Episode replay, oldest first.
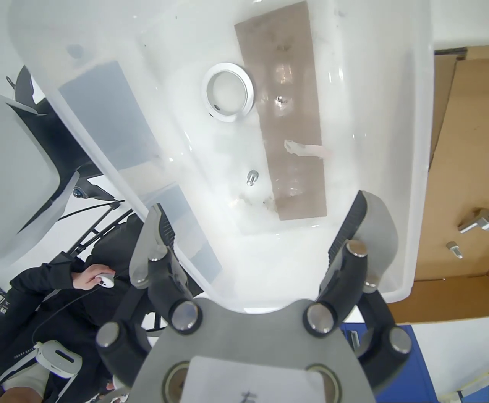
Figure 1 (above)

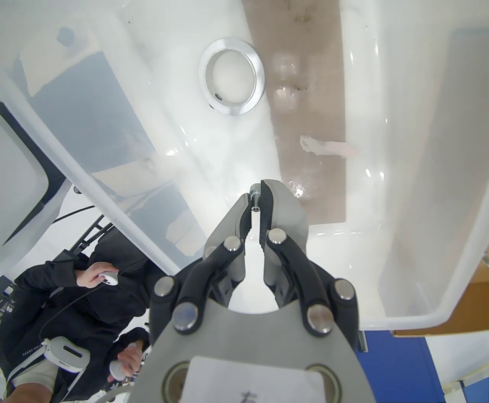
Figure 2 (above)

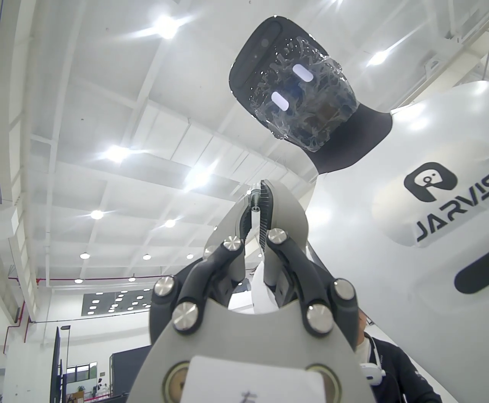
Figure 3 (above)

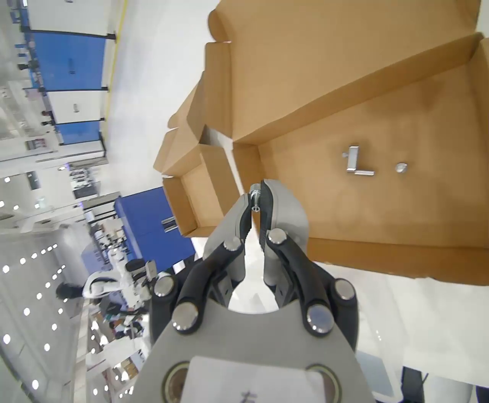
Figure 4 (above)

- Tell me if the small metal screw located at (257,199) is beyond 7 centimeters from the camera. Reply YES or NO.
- YES
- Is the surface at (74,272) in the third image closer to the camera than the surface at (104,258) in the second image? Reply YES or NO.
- NO
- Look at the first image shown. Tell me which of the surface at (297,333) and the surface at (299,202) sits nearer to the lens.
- The surface at (297,333)
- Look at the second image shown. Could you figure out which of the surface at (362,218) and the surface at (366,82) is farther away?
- The surface at (362,218)
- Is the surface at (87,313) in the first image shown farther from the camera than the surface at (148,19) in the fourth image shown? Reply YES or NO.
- NO
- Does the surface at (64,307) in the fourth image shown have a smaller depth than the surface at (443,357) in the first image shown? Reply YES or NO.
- NO
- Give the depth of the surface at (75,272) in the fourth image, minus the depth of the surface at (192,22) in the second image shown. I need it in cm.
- 476.1 centimeters
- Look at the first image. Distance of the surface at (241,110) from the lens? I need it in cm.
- About 17.5 centimeters
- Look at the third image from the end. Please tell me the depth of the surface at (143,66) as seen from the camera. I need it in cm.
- About 14.2 centimeters
